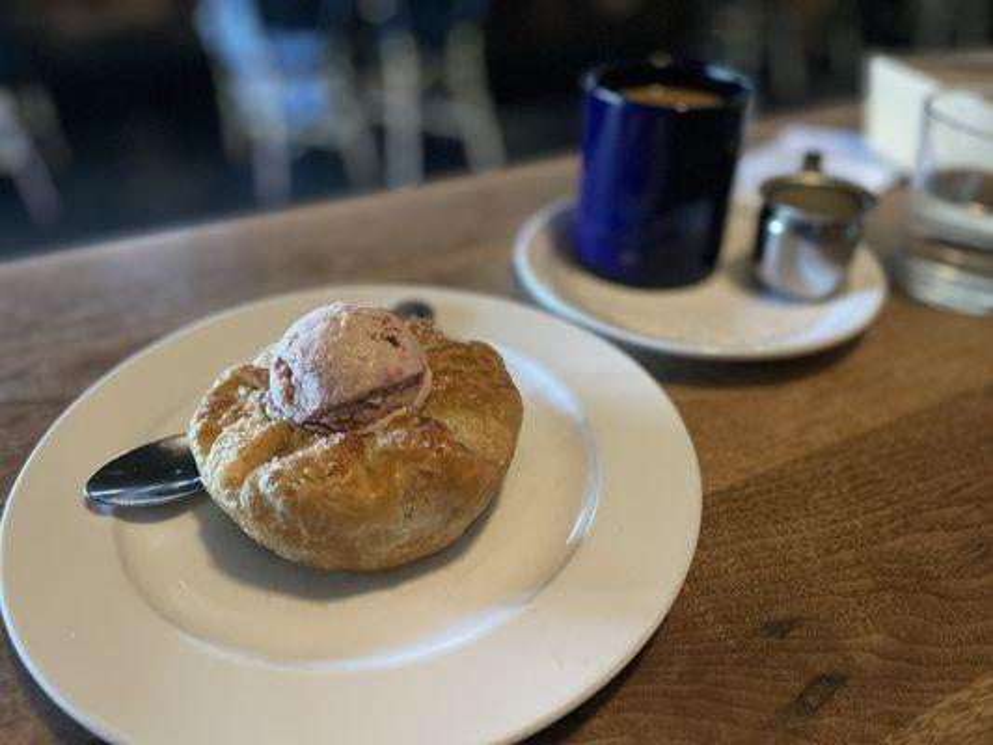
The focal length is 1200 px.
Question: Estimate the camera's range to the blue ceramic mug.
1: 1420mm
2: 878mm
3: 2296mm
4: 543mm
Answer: 4

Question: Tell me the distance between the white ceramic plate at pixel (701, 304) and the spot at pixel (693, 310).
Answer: 6mm

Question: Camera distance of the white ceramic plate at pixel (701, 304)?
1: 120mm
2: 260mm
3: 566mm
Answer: 3

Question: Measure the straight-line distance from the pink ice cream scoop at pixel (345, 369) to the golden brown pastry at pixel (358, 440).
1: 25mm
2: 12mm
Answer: 1

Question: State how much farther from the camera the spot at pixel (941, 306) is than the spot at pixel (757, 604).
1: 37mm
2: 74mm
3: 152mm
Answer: 3

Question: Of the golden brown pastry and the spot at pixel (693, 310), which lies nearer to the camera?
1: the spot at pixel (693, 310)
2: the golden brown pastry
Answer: 2

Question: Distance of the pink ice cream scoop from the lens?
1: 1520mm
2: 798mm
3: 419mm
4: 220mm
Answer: 3

